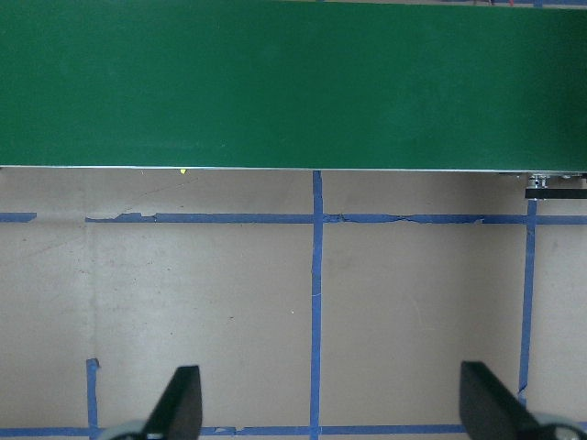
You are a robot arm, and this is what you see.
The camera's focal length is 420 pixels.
how far is it the spot at <540, 331> to the spot at <485, 146>
[A] 14.1 cm [B] 23.9 cm [C] 40.6 cm [D] 68.8 cm
[B]
Depth check: which is nearer the camera, the spot at <160, 323> or the spot at <8, 119>?
[A] the spot at <8, 119> [B] the spot at <160, 323>
[A]
how far the spot at <160, 323> from the spot at <269, 257>
[A] 28.3 cm [B] 6.9 cm [C] 14.0 cm
[C]
I wonder if the spot at <324, 71> is further away from the camera than the spot at <116, 246>.
[A] No [B] Yes
[A]
Can you see whether the spot at <269, 257> or the spot at <485, 146> is farther from the camera?
[A] the spot at <269, 257> [B] the spot at <485, 146>
[A]
